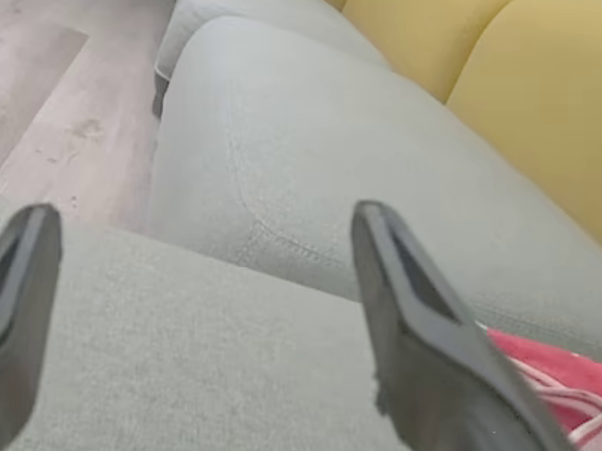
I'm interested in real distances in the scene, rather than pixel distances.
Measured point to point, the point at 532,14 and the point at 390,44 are 0.63 meters apart.
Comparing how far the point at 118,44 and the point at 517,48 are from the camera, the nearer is the point at 517,48.
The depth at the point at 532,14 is 1.55 meters.
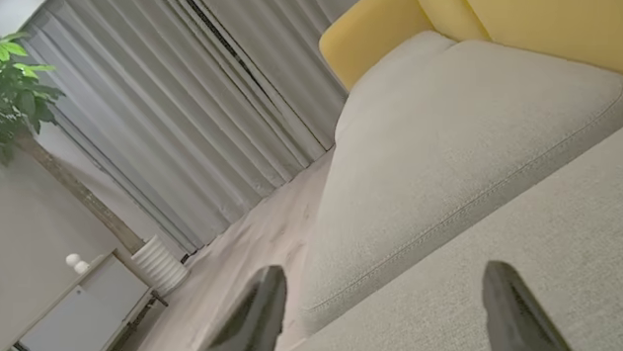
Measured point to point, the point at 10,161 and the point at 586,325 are 3.85 meters apart.
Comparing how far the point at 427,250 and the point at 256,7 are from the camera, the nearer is the point at 427,250.
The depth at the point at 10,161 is 3.47 meters.
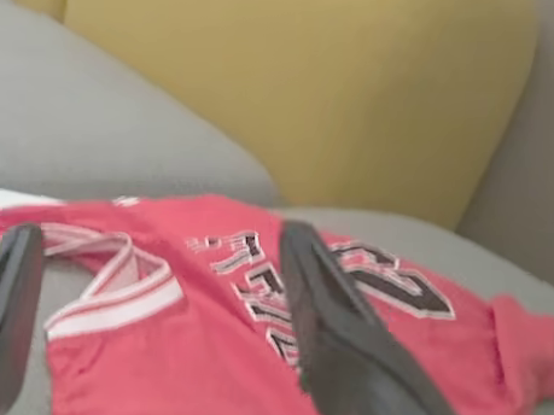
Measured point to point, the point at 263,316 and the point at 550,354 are 0.19 meters apart.
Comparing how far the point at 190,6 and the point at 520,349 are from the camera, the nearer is the point at 520,349.
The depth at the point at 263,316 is 0.33 meters.
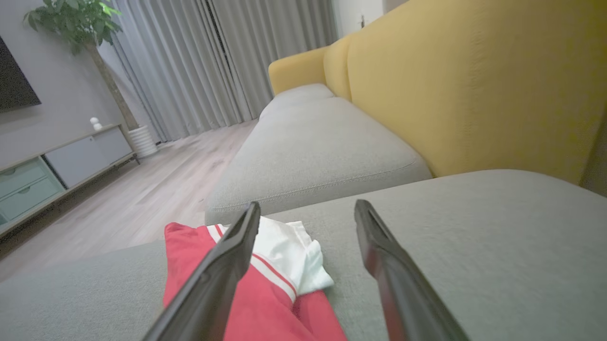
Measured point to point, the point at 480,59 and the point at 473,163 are 0.20 meters apart.
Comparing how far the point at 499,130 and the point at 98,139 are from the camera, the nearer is the point at 499,130.
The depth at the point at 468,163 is 0.48 meters.
